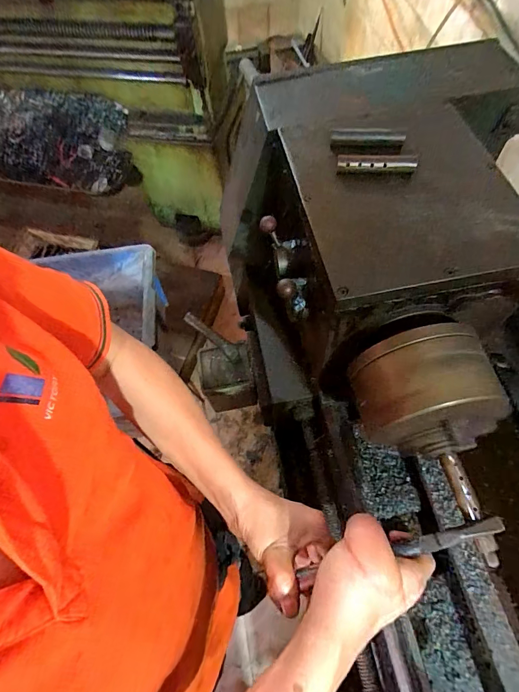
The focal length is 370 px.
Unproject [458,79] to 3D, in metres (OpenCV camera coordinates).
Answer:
(0.234, -0.314, 0.440)

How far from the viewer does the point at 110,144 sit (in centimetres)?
165.2

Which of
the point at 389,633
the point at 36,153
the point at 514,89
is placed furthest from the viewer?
the point at 36,153

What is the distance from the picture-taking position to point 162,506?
12.18 inches

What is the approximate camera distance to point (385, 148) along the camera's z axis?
377mm

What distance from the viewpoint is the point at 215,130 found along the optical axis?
4.526 feet

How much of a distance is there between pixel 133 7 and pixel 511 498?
4.956 feet

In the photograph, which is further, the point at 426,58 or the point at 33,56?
the point at 33,56

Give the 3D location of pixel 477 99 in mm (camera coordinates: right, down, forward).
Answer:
(251, -284, 429)

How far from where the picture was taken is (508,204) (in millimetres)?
345

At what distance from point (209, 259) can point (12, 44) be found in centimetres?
102.7

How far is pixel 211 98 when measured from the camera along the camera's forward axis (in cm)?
132.5

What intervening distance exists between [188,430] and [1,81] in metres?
1.730

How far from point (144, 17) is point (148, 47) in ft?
0.251

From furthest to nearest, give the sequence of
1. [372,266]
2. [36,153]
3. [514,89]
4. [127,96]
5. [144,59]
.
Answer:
1. [36,153]
2. [127,96]
3. [144,59]
4. [514,89]
5. [372,266]

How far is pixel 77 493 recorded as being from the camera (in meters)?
0.228

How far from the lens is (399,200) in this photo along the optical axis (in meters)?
0.357

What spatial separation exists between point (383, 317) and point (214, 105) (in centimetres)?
134.1

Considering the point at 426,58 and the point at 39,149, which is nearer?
the point at 426,58

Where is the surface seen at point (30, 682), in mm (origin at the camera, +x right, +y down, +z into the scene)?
(-98, 143, 159)

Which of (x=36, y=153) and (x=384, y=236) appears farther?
(x=36, y=153)

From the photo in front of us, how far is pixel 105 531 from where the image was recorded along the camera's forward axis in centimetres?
23.6
